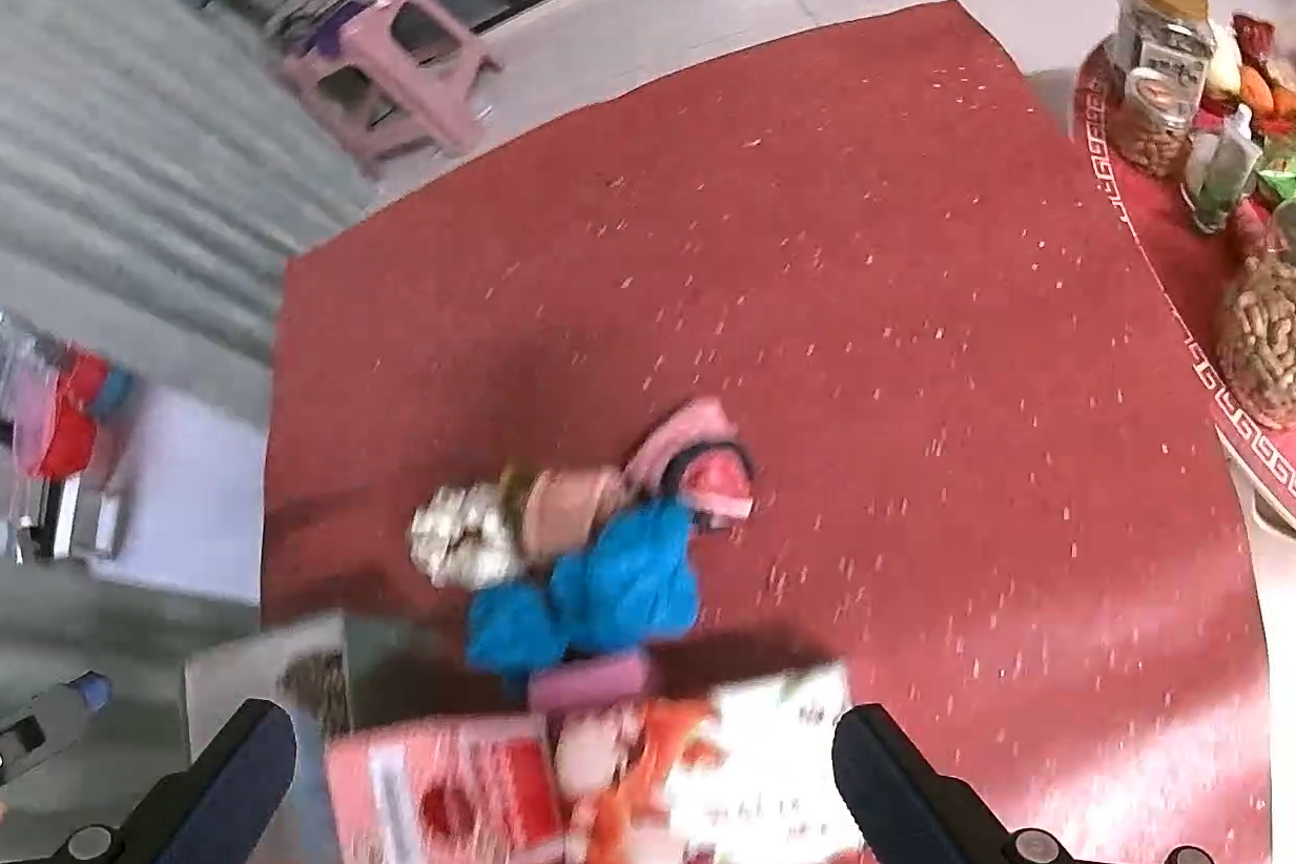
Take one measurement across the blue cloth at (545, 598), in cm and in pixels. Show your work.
Real span ≈ 12.9 cm
Edge pixels: (468, 619), (687, 562)
Apparent span = √((687 − 468)² + (619 − 562)²) = 226 px
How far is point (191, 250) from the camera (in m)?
0.91
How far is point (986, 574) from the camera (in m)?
0.29
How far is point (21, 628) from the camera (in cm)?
57.2
